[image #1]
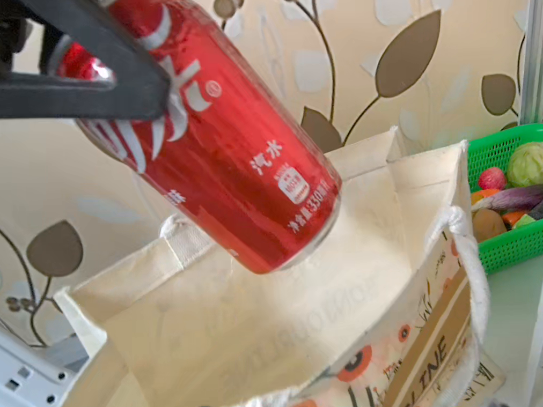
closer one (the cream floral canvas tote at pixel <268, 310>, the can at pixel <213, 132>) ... the can
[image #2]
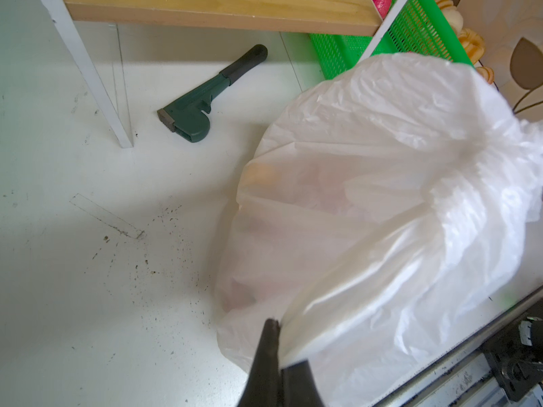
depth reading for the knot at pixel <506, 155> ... 85 millimeters
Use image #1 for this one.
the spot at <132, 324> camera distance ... 311 millimeters
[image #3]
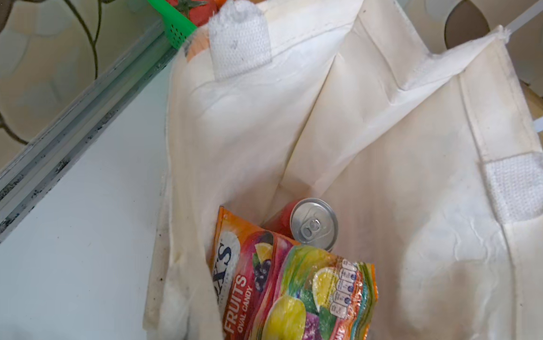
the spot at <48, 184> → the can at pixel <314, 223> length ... 314 millimeters
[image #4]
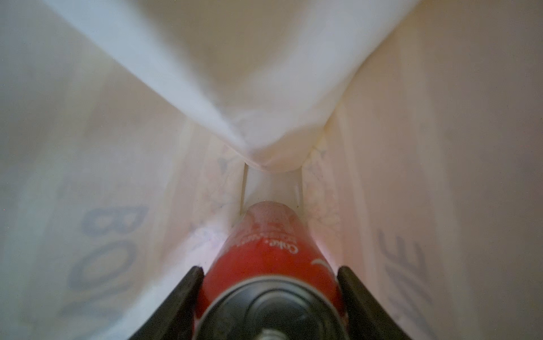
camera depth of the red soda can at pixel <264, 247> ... 73 millimeters
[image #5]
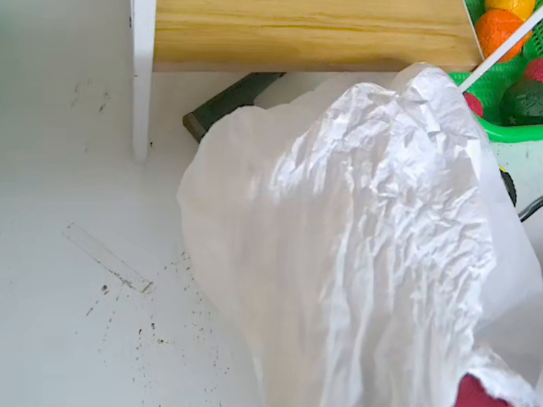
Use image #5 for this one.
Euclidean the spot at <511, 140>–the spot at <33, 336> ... 464 millimeters
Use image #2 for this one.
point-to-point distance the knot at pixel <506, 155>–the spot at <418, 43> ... 513 millimeters
